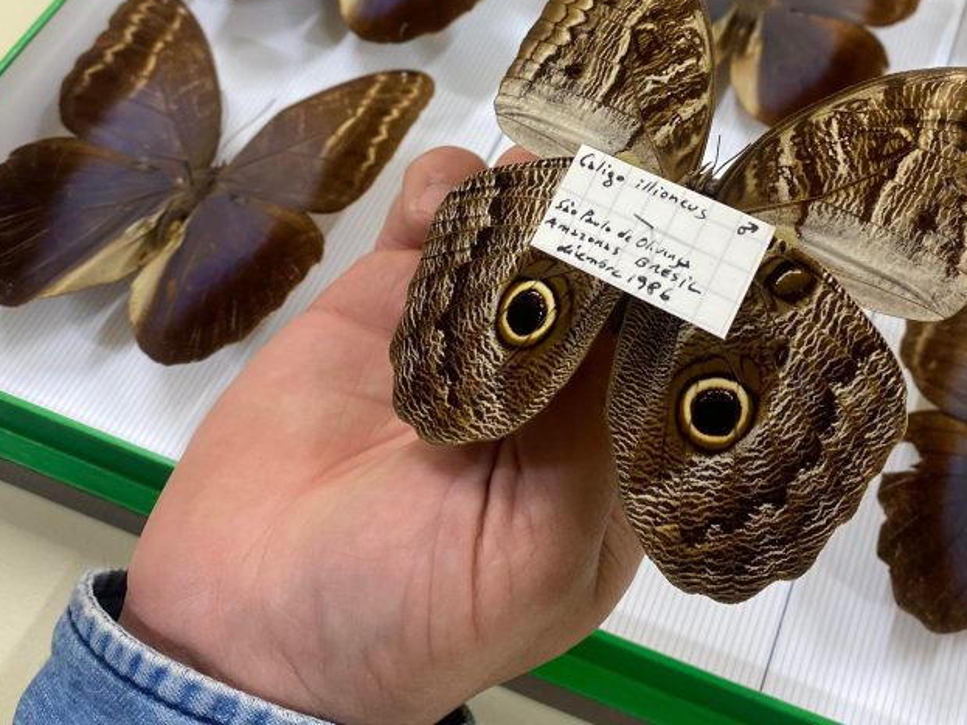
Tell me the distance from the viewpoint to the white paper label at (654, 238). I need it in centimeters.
25.2
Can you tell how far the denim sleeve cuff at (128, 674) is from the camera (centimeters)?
30.4
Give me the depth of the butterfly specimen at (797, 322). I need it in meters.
0.251
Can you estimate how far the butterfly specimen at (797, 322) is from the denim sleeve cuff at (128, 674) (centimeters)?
16.8
